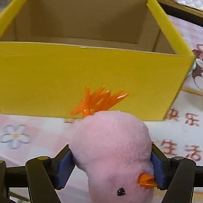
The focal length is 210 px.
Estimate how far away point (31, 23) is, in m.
0.378
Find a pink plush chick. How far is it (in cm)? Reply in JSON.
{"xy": [111, 151], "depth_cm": 11.1}
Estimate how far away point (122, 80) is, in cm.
23.6
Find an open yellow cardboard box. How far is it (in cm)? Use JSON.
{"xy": [83, 78], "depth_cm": 22.9}
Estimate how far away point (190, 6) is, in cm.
60.4
